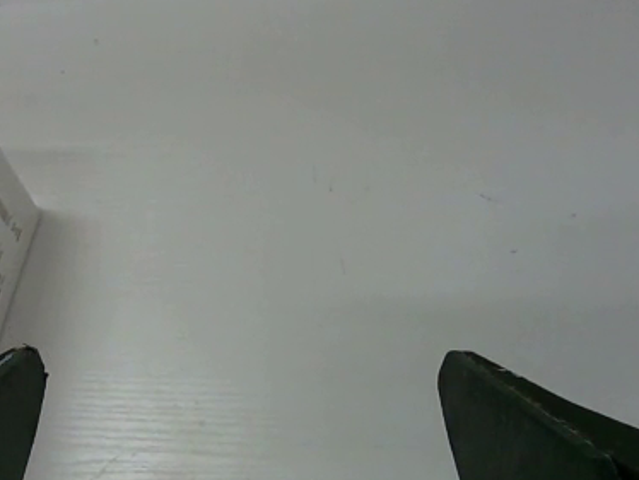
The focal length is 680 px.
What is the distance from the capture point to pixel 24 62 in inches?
18.79

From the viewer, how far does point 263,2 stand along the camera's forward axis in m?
0.495

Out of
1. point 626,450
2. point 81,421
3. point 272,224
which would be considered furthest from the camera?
point 272,224

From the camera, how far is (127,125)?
440mm

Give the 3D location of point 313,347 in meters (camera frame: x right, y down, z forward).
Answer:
(-0.004, 0.056, 0.352)

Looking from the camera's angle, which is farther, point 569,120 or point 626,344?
point 569,120

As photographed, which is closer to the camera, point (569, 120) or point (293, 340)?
point (293, 340)

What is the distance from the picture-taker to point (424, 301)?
36.4 cm

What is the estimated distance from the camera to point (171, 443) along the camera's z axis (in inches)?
12.85

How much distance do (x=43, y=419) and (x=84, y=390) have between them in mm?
26

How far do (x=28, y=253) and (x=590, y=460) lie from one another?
14.50 inches

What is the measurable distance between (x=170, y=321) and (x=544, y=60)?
11.33 inches

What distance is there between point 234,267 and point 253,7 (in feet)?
0.708

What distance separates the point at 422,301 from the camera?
1.195 ft

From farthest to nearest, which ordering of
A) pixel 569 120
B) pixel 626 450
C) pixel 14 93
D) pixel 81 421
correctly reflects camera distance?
1. pixel 14 93
2. pixel 569 120
3. pixel 81 421
4. pixel 626 450

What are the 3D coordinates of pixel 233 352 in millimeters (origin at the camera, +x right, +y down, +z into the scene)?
(-46, 60, 351)

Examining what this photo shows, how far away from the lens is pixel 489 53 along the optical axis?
18.01 inches

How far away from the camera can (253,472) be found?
0.318 meters

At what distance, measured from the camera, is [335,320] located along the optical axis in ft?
1.182

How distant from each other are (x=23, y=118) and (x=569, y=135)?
0.353 meters

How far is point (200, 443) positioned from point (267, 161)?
0.582ft

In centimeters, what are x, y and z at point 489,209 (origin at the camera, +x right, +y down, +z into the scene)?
(9.4, -1.7, 39.4)

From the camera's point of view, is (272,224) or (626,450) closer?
(626,450)
